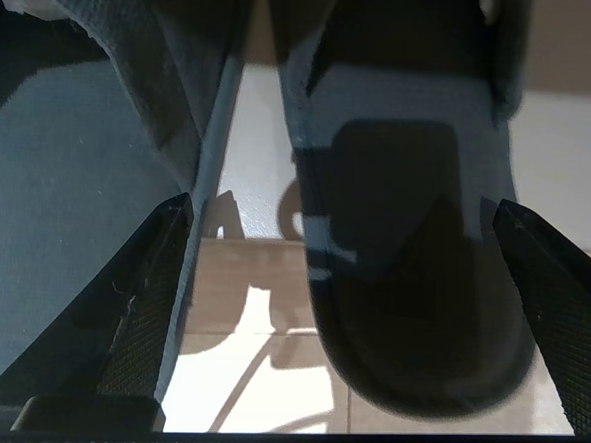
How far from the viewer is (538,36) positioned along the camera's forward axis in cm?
14.4

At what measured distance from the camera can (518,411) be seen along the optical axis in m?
0.215

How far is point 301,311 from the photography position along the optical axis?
20.4 cm

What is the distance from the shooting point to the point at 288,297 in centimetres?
20.2
